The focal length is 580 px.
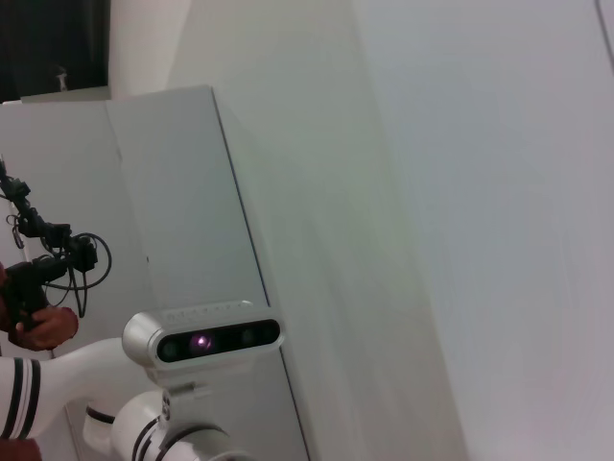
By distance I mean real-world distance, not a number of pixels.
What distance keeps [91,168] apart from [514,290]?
1.567m

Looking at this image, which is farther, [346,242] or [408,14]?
[346,242]

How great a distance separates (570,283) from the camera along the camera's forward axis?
22.50 inches

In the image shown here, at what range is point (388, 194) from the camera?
1116 millimetres

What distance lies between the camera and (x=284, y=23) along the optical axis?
4.468ft

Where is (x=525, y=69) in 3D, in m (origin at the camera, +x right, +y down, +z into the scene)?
(0.203, -0.156, 0.563)

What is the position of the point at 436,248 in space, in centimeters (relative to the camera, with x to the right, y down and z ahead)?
(16.5, 2.1, 77.4)

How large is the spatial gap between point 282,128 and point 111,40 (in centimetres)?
269.0

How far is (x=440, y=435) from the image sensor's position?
1138 millimetres

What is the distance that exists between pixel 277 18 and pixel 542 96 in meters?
0.970

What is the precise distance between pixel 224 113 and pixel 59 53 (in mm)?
2859

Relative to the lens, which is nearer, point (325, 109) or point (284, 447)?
point (325, 109)

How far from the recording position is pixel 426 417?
1.176 m

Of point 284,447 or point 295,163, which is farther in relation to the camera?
point 284,447

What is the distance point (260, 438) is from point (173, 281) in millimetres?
631

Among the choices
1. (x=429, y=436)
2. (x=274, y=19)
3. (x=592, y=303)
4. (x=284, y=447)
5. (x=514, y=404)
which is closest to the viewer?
(x=592, y=303)

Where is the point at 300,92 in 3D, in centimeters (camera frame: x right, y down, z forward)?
(-3.0, -32.9, 137.3)

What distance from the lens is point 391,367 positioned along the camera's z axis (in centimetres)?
127.2

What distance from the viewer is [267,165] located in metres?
1.694

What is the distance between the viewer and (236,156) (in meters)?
1.938

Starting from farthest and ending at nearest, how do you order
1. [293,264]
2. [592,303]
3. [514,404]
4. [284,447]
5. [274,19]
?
[284,447]
[293,264]
[274,19]
[514,404]
[592,303]

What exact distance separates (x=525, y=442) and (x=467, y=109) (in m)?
0.397

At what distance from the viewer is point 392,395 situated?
1.296m
